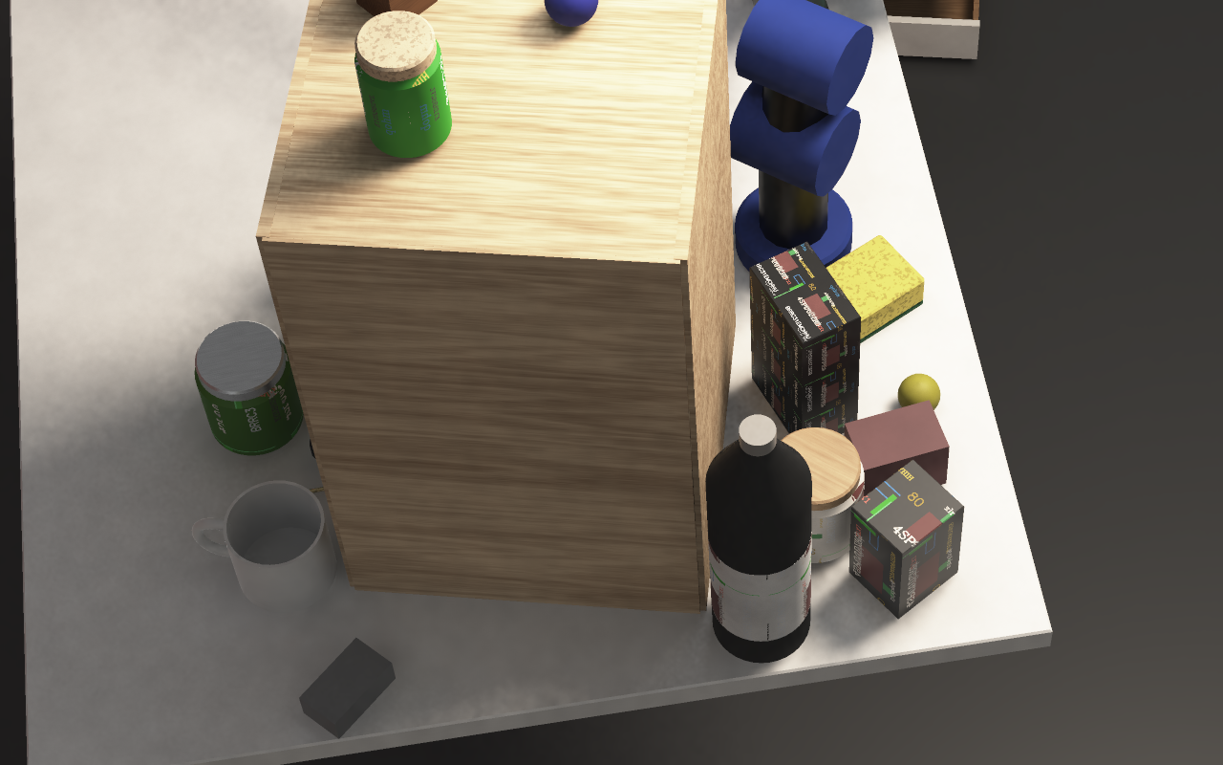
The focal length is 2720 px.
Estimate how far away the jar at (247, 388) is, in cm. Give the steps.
Real span: about 12.8 cm
Edges: (229, 323), (265, 453)
Span in the image = sqrt((265 - 229)^2 + (453 - 323)^2) = 135 px
Distance = focal length * real span / span in the image = 2720 * 12.8 / 135 = 257.9 cm
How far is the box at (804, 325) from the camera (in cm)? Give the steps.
Real span: about 17.3 cm
Edges: (803, 243), (807, 426)
Span in the image = sqrt((807 - 803)^2 + (426 - 243)^2) = 183 px
Distance = focal length * real span / span in the image = 2720 * 17.3 / 183 = 257.1 cm
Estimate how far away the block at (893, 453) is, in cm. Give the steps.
Real span: about 8.0 cm
Edges: (862, 462), (946, 439)
Span in the image = sqrt((946 - 862)^2 + (462 - 439)^2) = 87 px
Distance = focal length * real span / span in the image = 2720 * 8.0 / 87 = 250.1 cm
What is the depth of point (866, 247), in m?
2.614
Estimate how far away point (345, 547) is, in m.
2.415
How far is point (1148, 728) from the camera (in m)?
3.390
